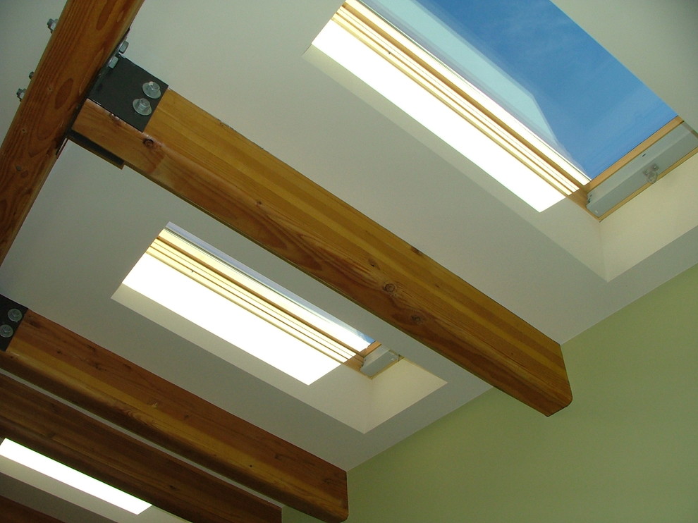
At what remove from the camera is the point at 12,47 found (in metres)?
1.94

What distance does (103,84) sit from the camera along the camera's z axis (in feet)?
6.12

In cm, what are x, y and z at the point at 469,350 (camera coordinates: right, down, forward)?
(40, 29, 227)

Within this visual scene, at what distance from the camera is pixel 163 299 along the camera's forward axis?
2855 mm

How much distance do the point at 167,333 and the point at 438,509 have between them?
4.30ft

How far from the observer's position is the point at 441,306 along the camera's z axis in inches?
88.7

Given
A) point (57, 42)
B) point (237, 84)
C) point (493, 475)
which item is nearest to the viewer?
point (57, 42)

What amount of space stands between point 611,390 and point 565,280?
0.40m

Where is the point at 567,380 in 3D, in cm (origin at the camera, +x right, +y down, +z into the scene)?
(79, 43, 249)

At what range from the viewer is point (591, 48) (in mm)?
2025

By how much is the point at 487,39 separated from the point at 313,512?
2.30m

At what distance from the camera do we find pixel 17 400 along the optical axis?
3.34m

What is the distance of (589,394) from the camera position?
7.89ft

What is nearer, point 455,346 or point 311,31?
point 311,31

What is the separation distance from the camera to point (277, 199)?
204 centimetres

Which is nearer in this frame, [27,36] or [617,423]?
[27,36]

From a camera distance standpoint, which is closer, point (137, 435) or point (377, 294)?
point (377, 294)

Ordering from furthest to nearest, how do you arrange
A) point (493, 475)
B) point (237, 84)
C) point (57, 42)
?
1. point (493, 475)
2. point (237, 84)
3. point (57, 42)

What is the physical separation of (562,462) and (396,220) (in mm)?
1018

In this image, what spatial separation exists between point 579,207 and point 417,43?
80 centimetres

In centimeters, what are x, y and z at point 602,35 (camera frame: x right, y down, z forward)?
(63, -56, 170)

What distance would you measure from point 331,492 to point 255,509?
63 cm

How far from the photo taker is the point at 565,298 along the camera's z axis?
2.43 meters
